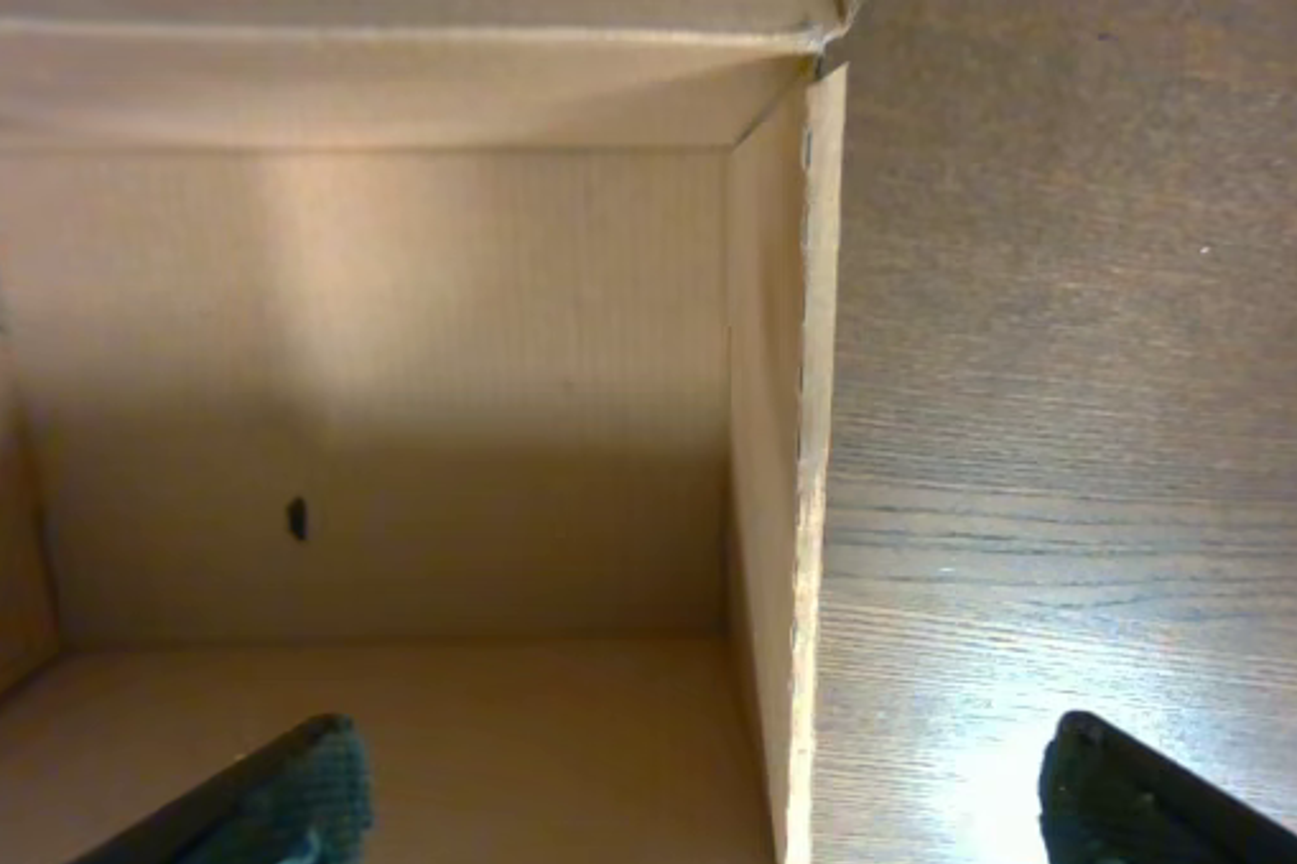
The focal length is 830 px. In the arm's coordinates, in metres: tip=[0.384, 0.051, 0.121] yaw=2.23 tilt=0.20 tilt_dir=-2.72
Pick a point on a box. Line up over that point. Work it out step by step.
Box: pixel (368, 266)
Where the gripper would land: (686, 459)
Gap right in the image ≈ -0.080 m
Gap up in the image ≈ 0.050 m
Image right, in the arm's axes = (cos(yaw), sin(yaw)) = (cos(2.23), sin(2.23)) = (-0.612, 0.790)
Image up, in the arm's axes = (-sin(yaw), cos(yaw)) = (-0.790, -0.612)
Move = gap right × image right + gap up × image up = -0.080 × (-0.612, 0.790) + 0.050 × (-0.790, -0.612) = (0.009, -0.094) m
Goal = tip + move = (0.384, 0.051) + (0.009, -0.094) = (0.393, -0.043) m
Length of the move = √(0.009² + (-0.094)²) = 0.094 m
Already lined up (within 0.02 m)? 0.094 ≥ 0.02, so no
